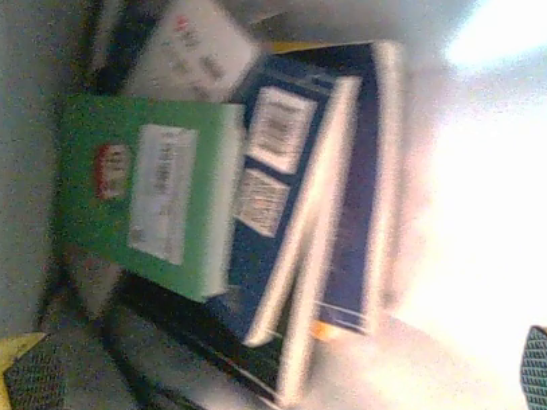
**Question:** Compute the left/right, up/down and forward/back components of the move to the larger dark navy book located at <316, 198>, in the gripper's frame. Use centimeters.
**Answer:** The gripper should go 1.3 centimeters right, 4.0 centimeters down and 12.7 centimeters forward.

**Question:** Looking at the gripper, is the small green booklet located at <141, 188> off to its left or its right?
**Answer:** I'm going with left.

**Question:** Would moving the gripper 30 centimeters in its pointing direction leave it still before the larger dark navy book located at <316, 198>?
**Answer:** no

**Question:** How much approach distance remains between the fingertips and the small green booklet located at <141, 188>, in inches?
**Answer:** I'd say 6.9 inches.

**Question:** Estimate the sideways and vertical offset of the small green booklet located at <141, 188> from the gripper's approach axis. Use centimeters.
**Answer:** The sideways and vertical offset from the gripper's axis to the small green booklet located at <141, 188> is 7.6 centimeters left and 6.1 centimeters down.

